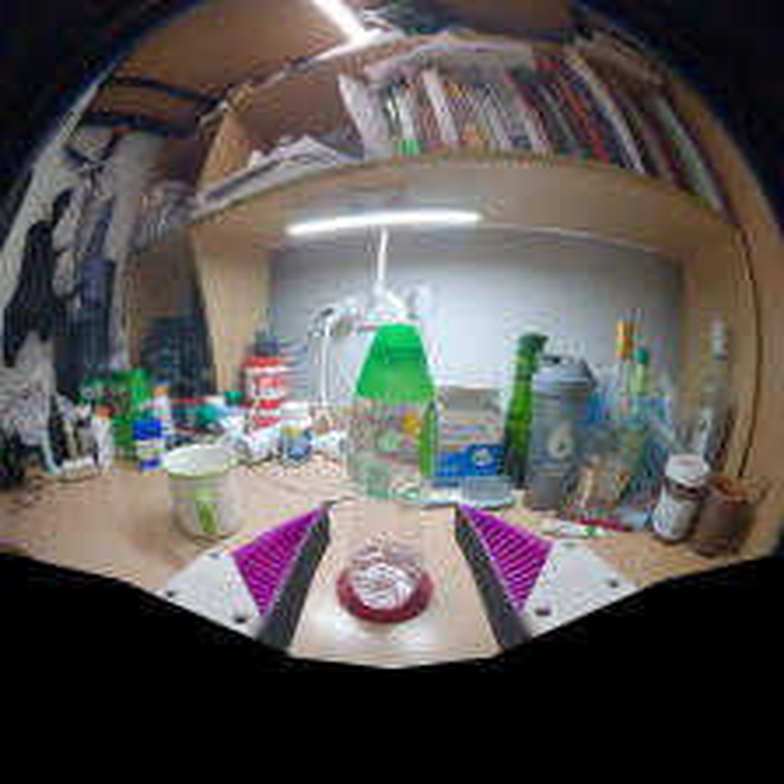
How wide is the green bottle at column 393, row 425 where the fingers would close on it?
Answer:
54 mm
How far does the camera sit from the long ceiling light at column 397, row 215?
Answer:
387 mm
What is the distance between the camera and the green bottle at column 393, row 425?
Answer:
180 mm
